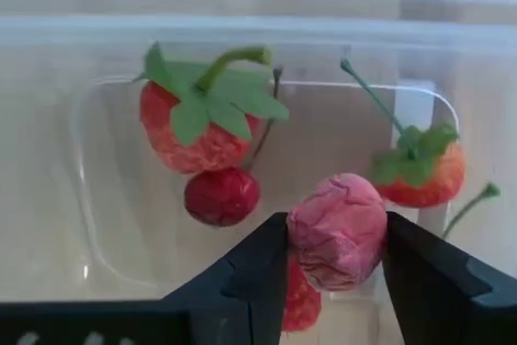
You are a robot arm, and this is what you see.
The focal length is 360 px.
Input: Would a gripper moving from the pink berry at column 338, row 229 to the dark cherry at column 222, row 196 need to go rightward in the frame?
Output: No
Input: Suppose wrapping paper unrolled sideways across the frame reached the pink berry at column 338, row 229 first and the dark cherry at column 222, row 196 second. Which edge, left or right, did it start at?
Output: Right
